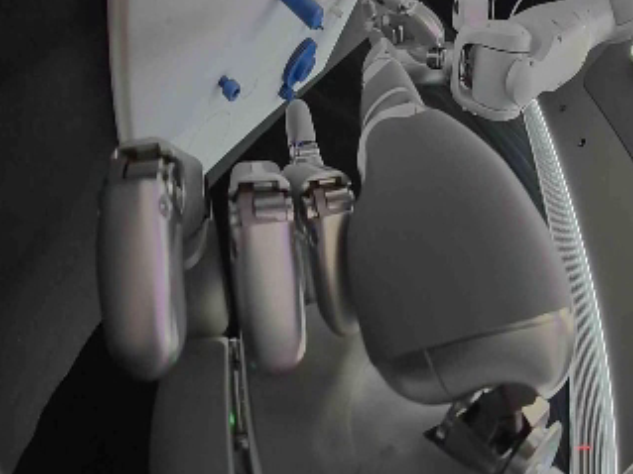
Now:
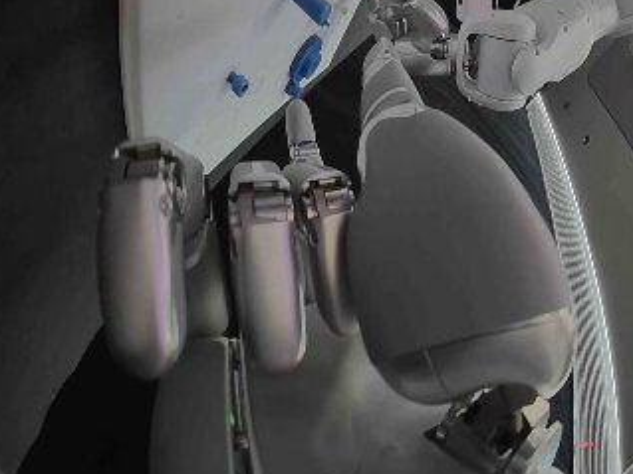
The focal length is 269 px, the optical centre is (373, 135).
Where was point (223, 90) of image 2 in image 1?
[214, 94]
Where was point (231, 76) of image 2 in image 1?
[222, 80]
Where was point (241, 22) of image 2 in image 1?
[232, 26]
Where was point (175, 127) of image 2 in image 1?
[167, 130]
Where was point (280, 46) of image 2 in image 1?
[273, 50]
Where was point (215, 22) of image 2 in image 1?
[205, 26]
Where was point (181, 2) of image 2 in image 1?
[171, 6]
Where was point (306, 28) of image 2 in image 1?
[299, 32]
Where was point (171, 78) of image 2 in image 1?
[161, 82]
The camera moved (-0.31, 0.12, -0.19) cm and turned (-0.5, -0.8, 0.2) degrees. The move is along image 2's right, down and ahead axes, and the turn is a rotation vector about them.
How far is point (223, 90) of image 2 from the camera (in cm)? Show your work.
Match in image 1: (214, 94)
Lens distortion: too large to triangulate
Estimated depth ≈ 18.8 cm
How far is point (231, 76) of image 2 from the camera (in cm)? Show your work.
Match in image 1: (222, 80)
Lens distortion: too large to triangulate
Estimated depth ≈ 18.0 cm
